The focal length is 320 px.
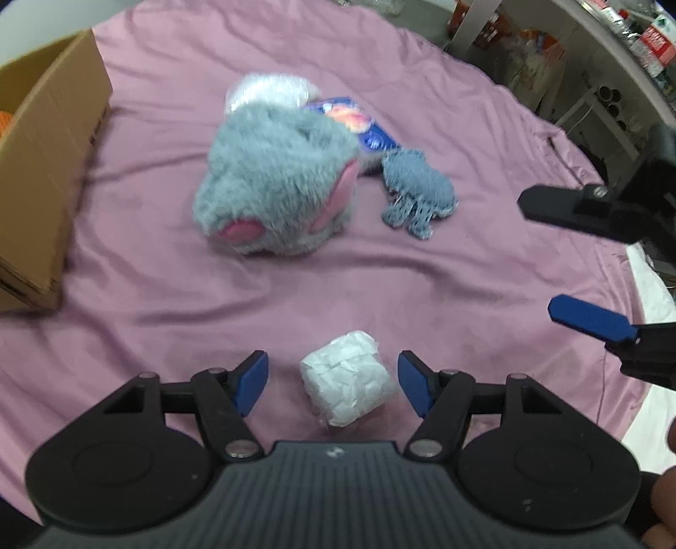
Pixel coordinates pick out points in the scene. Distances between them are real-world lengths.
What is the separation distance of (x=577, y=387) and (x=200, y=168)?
36.1cm

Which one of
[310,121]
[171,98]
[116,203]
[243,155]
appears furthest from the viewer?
[171,98]

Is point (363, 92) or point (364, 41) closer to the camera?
point (363, 92)

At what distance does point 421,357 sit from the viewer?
0.186 m

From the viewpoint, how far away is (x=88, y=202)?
172 millimetres

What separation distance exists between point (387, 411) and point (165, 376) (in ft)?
0.397

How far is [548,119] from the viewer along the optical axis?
595 millimetres

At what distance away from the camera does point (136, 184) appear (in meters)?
0.184

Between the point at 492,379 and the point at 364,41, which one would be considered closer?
the point at 492,379

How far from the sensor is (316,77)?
0.264m

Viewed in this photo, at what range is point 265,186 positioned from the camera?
13.0cm

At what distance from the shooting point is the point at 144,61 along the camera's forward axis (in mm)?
237

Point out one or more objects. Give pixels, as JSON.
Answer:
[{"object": "cluttered desk", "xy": [612, 38]}]

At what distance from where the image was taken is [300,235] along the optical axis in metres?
0.158

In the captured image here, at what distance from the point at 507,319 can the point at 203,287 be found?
0.214m

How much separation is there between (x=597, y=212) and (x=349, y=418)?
0.137 metres

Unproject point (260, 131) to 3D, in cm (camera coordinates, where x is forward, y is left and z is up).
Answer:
(13.6, 3.5, 7.2)

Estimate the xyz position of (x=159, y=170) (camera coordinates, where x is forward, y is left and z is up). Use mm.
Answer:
(190, 124, 79)
